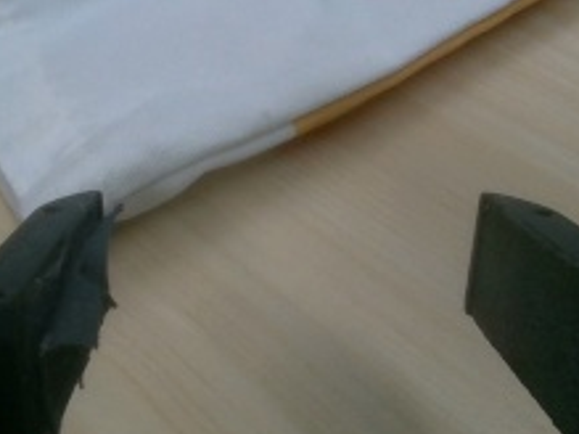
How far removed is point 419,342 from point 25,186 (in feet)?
0.362

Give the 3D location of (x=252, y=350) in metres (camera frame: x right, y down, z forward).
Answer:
(-0.010, 0.034, 0.147)

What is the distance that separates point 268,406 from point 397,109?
96 mm

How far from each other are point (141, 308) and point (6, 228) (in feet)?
0.165

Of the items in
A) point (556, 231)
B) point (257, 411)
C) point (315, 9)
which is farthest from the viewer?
point (315, 9)

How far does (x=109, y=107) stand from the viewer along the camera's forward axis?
0.162 m

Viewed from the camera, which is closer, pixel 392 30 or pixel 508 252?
pixel 508 252

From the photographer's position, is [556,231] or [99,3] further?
[99,3]

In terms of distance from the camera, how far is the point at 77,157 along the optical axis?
15.0cm

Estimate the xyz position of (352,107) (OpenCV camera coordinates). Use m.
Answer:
(0.018, -0.032, 0.169)

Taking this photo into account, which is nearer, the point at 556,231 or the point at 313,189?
the point at 556,231

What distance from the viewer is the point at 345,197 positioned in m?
0.167

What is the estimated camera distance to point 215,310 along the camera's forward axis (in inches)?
5.98

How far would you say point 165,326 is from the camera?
15.0 centimetres

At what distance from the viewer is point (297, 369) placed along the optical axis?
145 millimetres

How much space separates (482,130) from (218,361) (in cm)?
10.2

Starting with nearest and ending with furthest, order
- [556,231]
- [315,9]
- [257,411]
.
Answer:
[556,231]
[257,411]
[315,9]

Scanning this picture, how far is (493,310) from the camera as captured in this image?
0.311 ft

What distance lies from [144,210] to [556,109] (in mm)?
126

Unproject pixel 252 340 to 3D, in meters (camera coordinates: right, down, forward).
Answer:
(-0.010, 0.031, 0.148)

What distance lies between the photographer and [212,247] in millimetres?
161

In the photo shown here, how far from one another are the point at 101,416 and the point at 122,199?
2.15 inches

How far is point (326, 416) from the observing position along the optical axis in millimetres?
140
